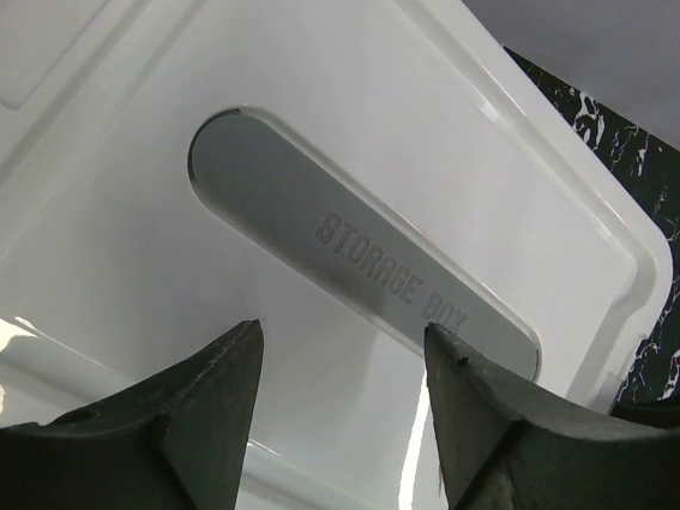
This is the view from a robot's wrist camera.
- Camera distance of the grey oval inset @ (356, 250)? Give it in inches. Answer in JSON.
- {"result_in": 6.5}
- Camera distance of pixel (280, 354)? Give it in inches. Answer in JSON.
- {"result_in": 6.1}
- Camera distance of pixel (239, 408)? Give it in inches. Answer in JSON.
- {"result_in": 4.7}
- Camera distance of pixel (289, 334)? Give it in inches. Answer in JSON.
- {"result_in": 6.2}
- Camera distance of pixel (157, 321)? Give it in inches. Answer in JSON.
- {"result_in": 5.5}
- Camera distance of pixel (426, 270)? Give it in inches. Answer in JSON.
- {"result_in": 7.0}
